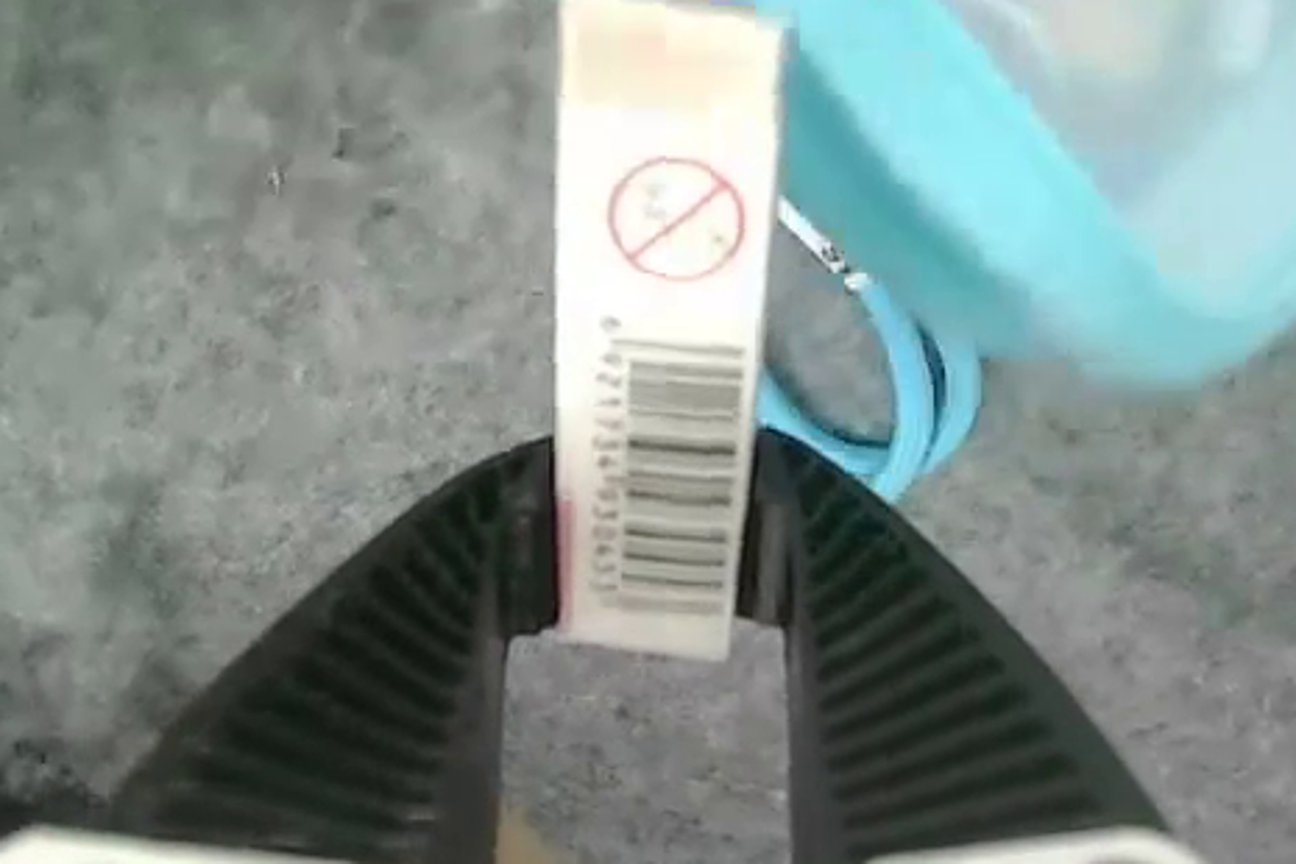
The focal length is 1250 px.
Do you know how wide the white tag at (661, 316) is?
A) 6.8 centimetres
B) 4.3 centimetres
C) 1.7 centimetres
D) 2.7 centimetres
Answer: C)
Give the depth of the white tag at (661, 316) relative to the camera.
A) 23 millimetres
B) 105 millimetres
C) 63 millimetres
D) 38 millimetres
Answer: B)
